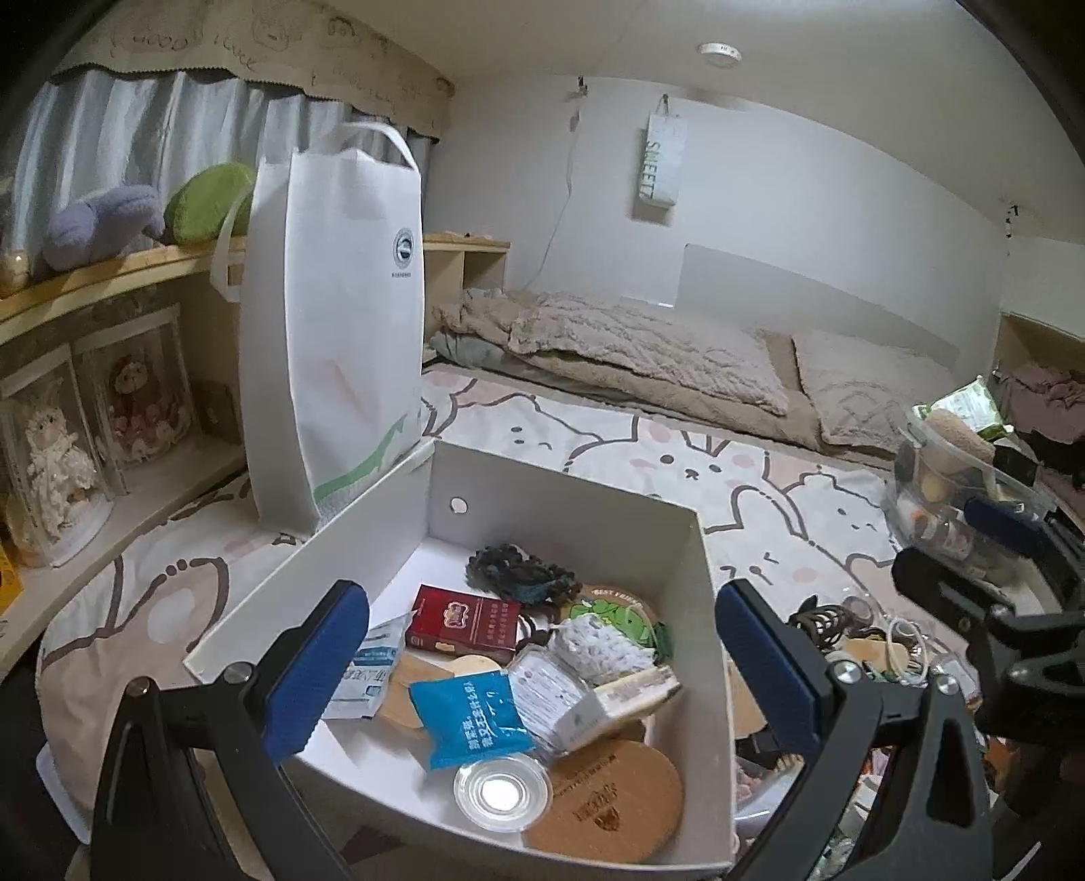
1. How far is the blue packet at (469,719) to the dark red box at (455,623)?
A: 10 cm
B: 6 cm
A: 10 cm
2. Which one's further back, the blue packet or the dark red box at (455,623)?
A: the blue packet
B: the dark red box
B: the dark red box
